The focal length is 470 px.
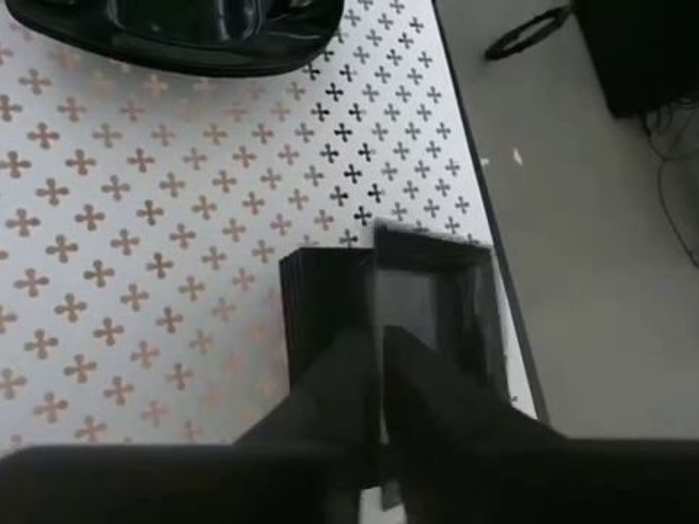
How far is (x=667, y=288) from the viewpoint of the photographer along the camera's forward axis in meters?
2.09

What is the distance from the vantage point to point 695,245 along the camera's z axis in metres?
2.27

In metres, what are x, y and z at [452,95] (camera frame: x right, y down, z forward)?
(0.044, -0.072, 0.205)

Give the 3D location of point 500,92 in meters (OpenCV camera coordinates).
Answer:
(0.560, -0.633, 1.782)

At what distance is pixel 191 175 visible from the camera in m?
0.14

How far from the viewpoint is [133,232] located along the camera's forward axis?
13.2 cm

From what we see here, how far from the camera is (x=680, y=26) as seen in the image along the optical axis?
6.113ft

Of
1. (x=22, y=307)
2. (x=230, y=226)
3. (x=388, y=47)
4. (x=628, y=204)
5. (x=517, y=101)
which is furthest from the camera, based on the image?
(x=628, y=204)

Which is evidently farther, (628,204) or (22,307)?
(628,204)

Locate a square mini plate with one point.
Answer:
(431, 312)

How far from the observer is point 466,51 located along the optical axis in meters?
1.74

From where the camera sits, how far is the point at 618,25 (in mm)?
2037

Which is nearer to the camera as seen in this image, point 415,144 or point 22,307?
point 22,307

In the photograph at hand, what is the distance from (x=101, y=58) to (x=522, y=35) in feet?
6.14

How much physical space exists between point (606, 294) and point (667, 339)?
420mm

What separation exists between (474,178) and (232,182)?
4.09 inches

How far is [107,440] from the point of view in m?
0.12

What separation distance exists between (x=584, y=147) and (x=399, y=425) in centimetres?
217.6
